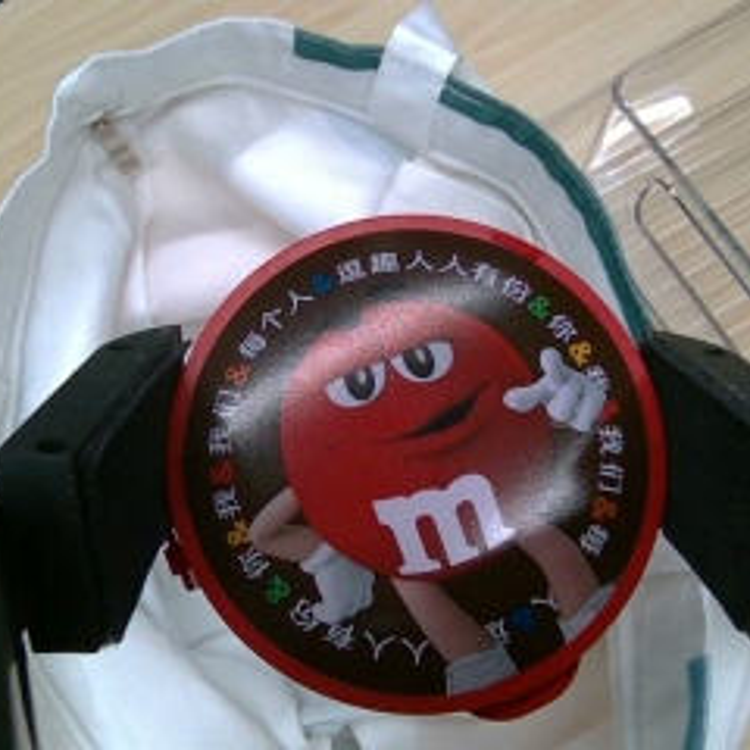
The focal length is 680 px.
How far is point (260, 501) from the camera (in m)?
0.080
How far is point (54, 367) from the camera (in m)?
0.247
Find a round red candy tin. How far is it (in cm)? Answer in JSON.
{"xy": [417, 445], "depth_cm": 7.9}
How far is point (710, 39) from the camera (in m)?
0.322
